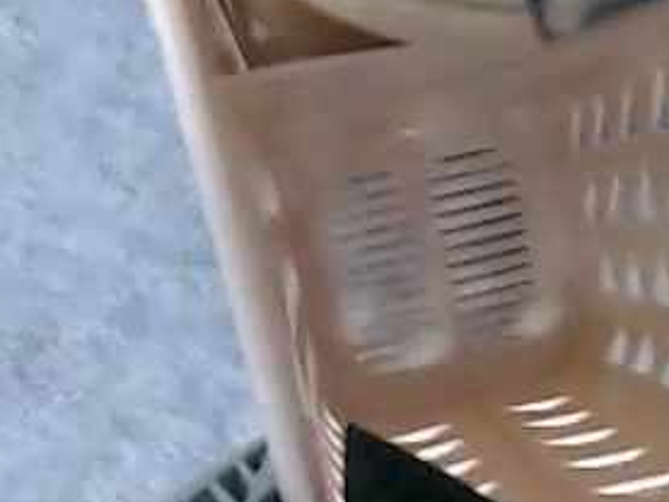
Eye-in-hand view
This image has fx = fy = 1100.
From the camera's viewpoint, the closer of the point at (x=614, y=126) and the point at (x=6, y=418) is the point at (x=614, y=126).
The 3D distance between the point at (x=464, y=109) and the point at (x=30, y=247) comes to 129 mm.
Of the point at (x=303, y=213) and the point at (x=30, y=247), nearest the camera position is the point at (x=303, y=213).
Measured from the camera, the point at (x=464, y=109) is 244 mm away.
